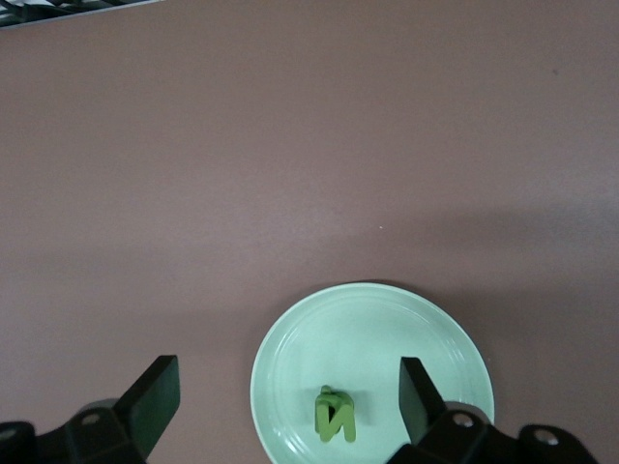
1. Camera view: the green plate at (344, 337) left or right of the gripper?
right
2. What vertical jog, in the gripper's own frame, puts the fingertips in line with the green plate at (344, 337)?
down by 4.3 cm
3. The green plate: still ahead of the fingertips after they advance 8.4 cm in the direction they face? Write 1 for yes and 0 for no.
1
